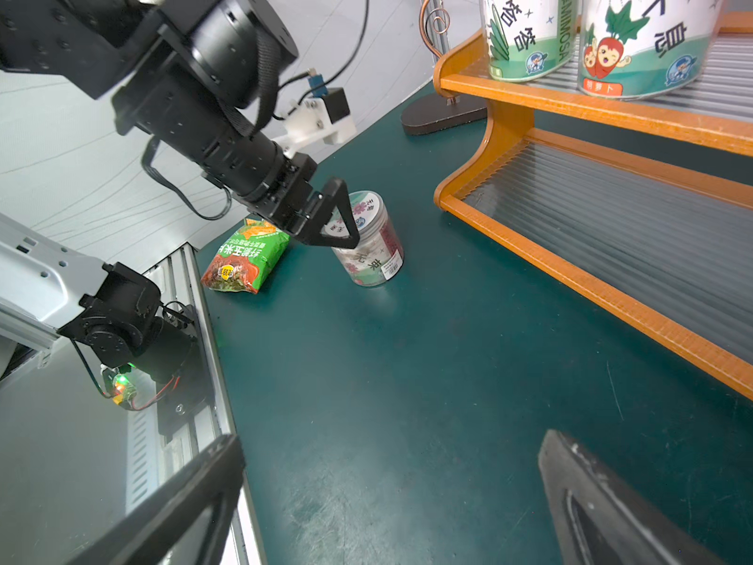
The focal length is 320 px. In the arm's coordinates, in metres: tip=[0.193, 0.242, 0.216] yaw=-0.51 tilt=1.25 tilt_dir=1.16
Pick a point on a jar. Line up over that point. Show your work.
Jar: at (372, 263)
Going straight down, the gripper lands at: (472, 546)
Error right in the image ≈ -0.073 m
Error up in the image ≈ 0.257 m
Image right, in the arm's axes = (cos(yaw), sin(yaw)) = (cos(-0.51), sin(-0.51)) = (0.873, -0.488)
Image up, in the arm's axes = (-sin(yaw), cos(yaw)) = (0.488, 0.873)
Move = error right * image right + error up * image up = -0.073 * (0.873, -0.488) + 0.257 * (0.488, 0.873) = (0.062, 0.260) m
Target = tip + move = (0.193, 0.242) + (0.062, 0.260) = (0.255, 0.502) m
Distance to move = sqrt(0.062^2 + 0.260^2) = 0.267 m
Lined up to begin with (within 0.02 m)? 0.267 >= 0.02, so no
